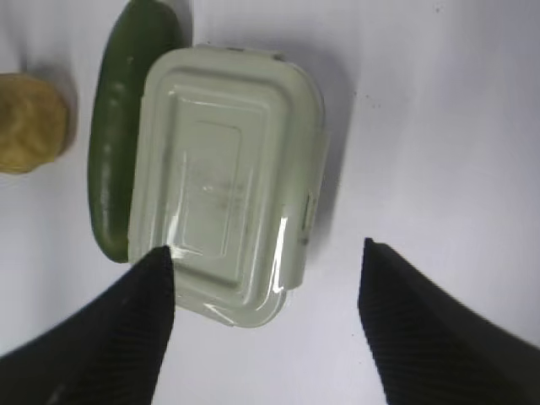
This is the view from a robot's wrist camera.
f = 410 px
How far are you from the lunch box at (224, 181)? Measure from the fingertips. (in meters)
0.103 m.

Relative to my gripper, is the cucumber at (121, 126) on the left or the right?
Left.

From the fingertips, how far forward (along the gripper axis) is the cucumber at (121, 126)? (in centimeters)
15.4 cm.

